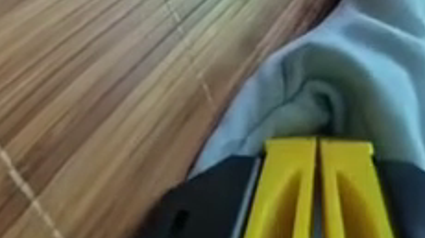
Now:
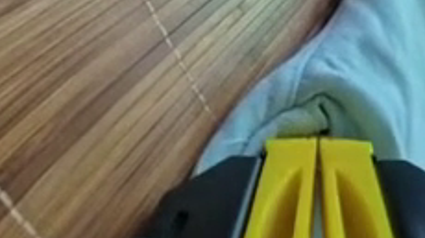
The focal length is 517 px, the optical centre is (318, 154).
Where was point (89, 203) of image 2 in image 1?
[105, 196]
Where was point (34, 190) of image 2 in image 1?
[54, 182]
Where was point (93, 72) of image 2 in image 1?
[112, 59]
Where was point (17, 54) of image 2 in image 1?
[43, 37]
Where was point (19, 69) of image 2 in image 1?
[45, 53]
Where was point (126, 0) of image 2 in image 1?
out of view
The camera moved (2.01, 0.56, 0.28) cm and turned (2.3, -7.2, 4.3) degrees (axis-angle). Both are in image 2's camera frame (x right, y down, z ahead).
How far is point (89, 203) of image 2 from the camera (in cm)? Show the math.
In image 1: (105, 196)
Lens distortion: too large to triangulate
Depth by eye ≈ 11.4 cm
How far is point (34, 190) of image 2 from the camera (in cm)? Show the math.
In image 1: (54, 182)
Lens distortion: too large to triangulate
Depth by eye ≈ 10.1 cm
